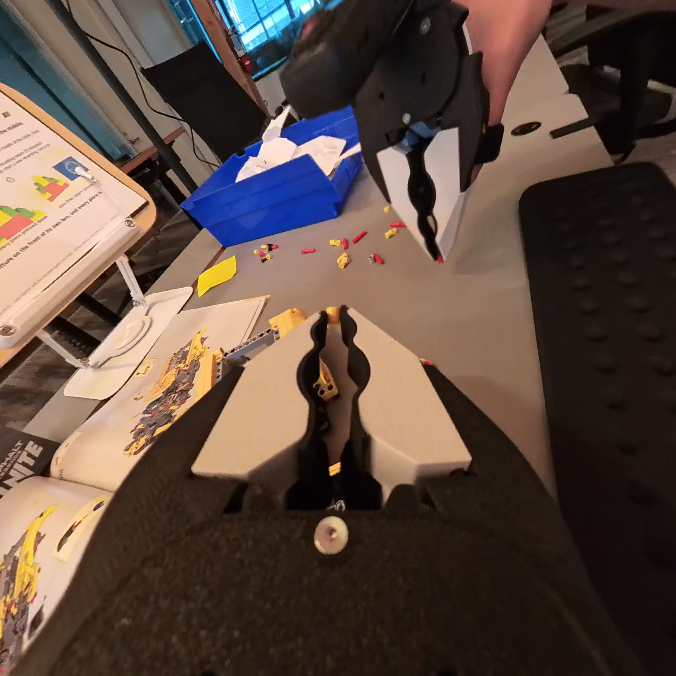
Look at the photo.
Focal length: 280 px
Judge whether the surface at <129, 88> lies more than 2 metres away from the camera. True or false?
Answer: True
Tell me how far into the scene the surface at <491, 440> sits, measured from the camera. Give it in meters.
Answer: Approx. 0.07 metres
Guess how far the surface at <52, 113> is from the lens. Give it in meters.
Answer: Approx. 3.12 metres
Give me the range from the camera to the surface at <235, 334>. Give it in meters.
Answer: Approx. 0.36 metres
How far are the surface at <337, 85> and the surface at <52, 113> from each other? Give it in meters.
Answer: Approx. 4.94 metres
